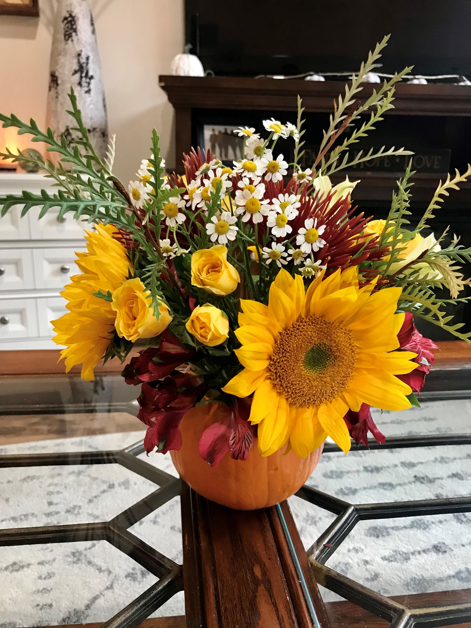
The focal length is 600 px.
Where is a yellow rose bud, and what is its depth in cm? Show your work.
Position in the image: (137, 312)
Opposite edges: (120, 286), (153, 336)
Span in the image = √((153 − 120)² + (336 − 286)²) = 60 px
Physical span ≈ 4.0 cm
Distance = focal length × physical span ÷ span in the image = 600 × 4.0 ÷ 60 = 40.0 cm
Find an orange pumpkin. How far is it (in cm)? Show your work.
Position in the image: (238, 473)
Opposite edges: (171, 451), (298, 488)
Span in the image = √((298 − 171)² + (488 − 451)²) = 132 px
Physical span ≈ 10.6 cm
Distance = focal length × physical span ÷ span in the image = 600 × 10.6 ÷ 132 = 48.2 cm
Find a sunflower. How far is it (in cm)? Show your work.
Position in the image: (319, 359)
Opposite edges: (257, 423), (390, 287)
Span in the image = √((390 − 257)² + (423 − 287)²) = 190 px
Physical span ≈ 13.1 cm
Distance = focal length × physical span ÷ span in the image = 600 × 13.1 ÷ 190 = 41.4 cm
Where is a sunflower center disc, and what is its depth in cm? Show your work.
Position in the image: (313, 362)
Opposite edges: (286, 398), (341, 323)
Span in the image = √((341 − 286)² + (398 − 323)²) = 93 px
Physical span ≈ 6.5 cm
Distance = focal length × physical span ÷ span in the image = 600 × 6.5 ÷ 93 = 41.9 cm
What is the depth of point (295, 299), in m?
0.412
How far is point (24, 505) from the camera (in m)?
0.561
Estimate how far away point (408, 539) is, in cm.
52.3
